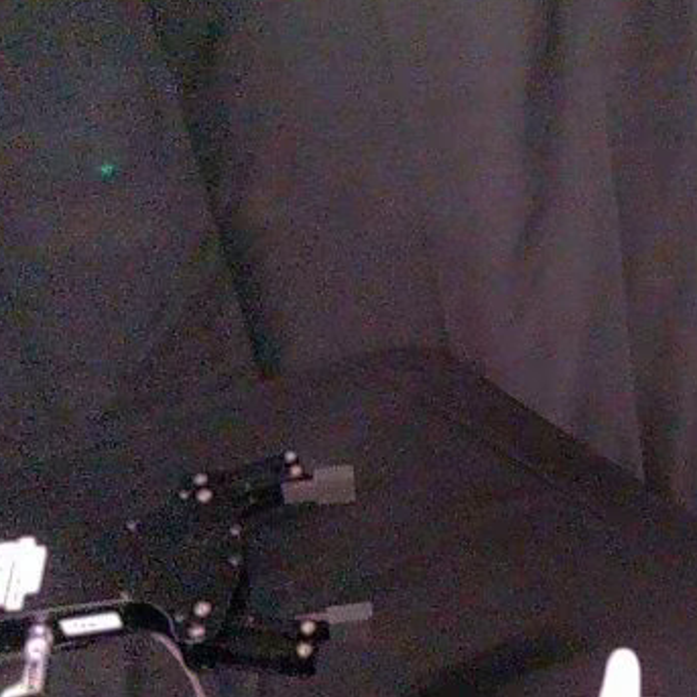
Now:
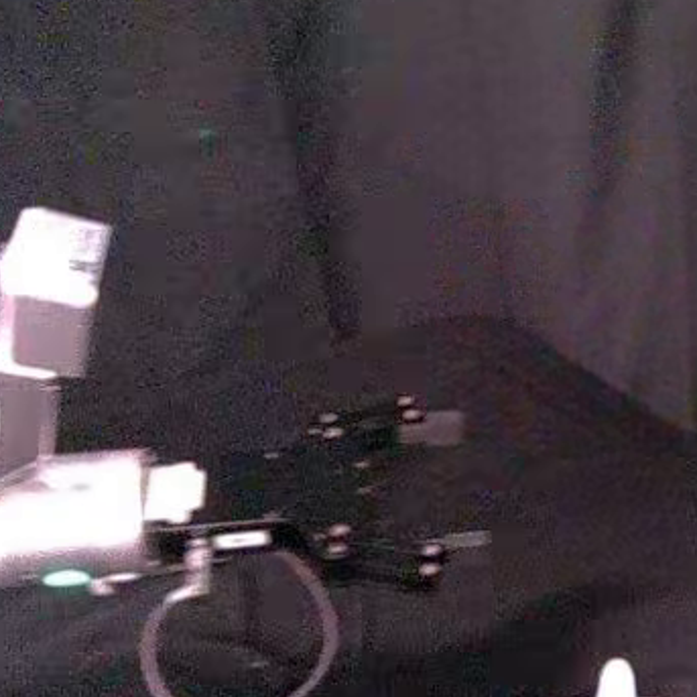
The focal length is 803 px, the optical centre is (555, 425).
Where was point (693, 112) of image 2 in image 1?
[627, 132]
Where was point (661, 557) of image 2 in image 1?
[589, 611]
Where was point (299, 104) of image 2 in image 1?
[206, 128]
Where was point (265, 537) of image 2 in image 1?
[117, 620]
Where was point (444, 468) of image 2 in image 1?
[361, 515]
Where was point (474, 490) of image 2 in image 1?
[392, 540]
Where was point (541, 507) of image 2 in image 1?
[463, 556]
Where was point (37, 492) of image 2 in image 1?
out of view
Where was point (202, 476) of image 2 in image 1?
[42, 553]
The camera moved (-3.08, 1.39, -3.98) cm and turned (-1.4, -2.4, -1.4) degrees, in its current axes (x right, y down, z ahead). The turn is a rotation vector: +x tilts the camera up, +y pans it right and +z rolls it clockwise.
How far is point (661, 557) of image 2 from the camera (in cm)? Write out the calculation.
In image 1: (589, 611)
Lens distortion: small
Without the rotation = (589, 611) rotated by (1.4, 2.4, 1.4) degrees = (618, 592)
Parallax in x = 618 - 661 = -43 px
Pixels from centre = 618 - 555 = 63 px
Depth = (focal length · move right - pixels from centre · move ahead) / parallax = (803 · (-3.08) - 63 · (-3.98)) / (-43) = (-2473.24 - (-250.74)) / (-43) = -2222.5 / (-43) = 51.7 cm
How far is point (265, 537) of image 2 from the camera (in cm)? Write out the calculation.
In image 1: (117, 620)
Lens distortion: small
Without the rotation = (117, 620) rotated by (1.4, 2.4, 1.4) degrees = (158, 585)
Parallax in x = 158 - 265 = -107 px
Pixels from centre = 158 - 555 = -397 px
Depth = (focal length · move right - pixels from centre · move ahead) / parallax = (803 · (-3.08) - (-397) · (-3.98)) / (-107) = (-2473.24 - 1580.06) / (-107) = -4053.3 / (-107) = 37.9 cm
